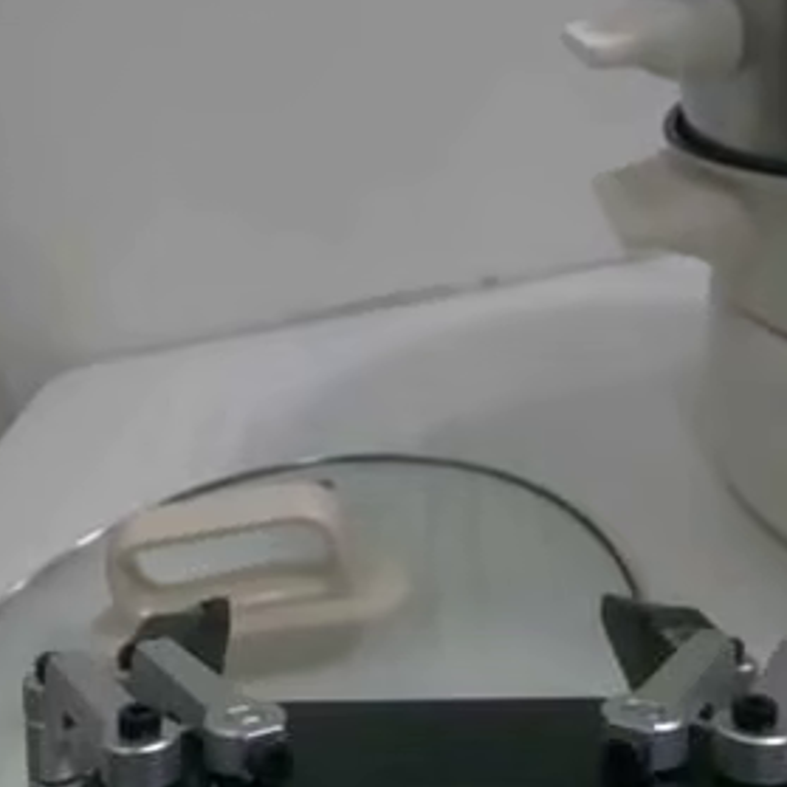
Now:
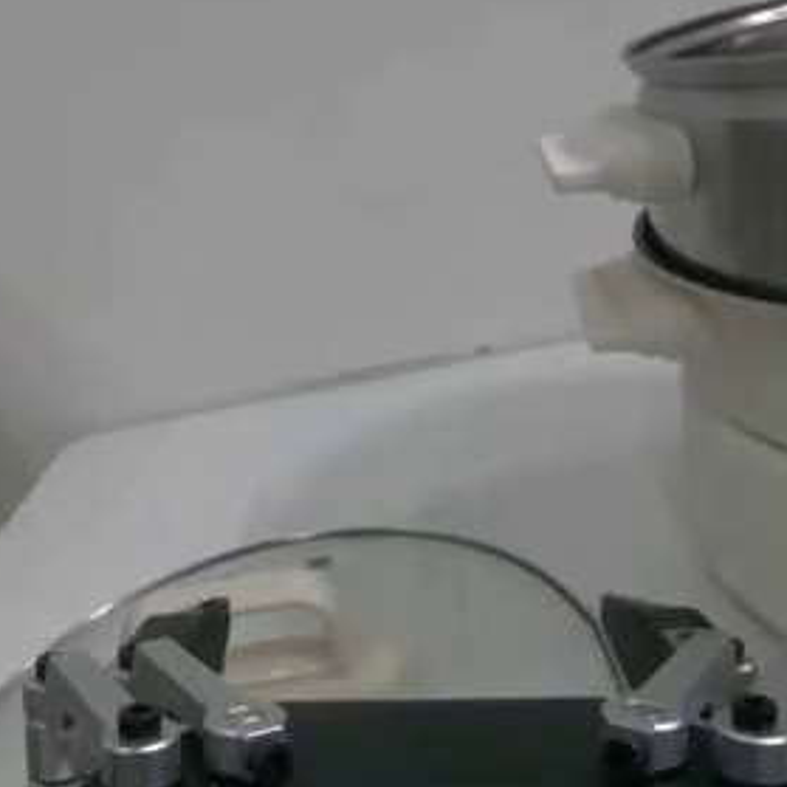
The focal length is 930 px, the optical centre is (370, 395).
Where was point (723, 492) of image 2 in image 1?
[755, 405]
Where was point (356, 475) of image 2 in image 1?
[356, 402]
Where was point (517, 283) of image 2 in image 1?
[525, 208]
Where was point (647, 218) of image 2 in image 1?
[680, 112]
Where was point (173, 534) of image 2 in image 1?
[163, 461]
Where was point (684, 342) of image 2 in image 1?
[720, 237]
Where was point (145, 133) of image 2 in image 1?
[134, 43]
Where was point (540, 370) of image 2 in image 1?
[548, 299]
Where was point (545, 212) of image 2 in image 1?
[556, 133]
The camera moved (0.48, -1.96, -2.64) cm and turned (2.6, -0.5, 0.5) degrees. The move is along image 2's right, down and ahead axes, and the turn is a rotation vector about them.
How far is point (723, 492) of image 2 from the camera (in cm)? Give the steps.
Same point in image 1: (755, 405)
Lens distortion: small
With the camera's turn undone = (755, 405) rotated by (-2.6, 0.5, -0.5) degrees = (765, 444)
Parallax in y = 444 - 492 = -48 px
Pixels from centre = 444 - 395 = 49 px
Depth = (focal length × move down - pixels from centre × move ahead) / parallax = (930 × (-1.96) - 49 × (-2.64)) / (-48) = (-1822.8 - (-129.36)) / (-48) = -1693.44 / (-48) = 35.3 cm
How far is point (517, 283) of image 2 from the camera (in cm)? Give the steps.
Same point in image 1: (525, 208)
Lens distortion: small
With the camera's turn undone = (525, 208) rotated by (-2.6, 0.5, -0.5) degrees = (531, 250)
Parallax in y = 250 - 283 = -33 px
Pixels from centre = 250 - 395 = -145 px
Depth = (focal length × move down - pixels from centre × move ahead) / parallax = (930 × (-1.96) - (-145) × (-2.64)) / (-33) = (-1822.8 - 382.8) / (-33) = -2205.6 / (-33) = 66.8 cm
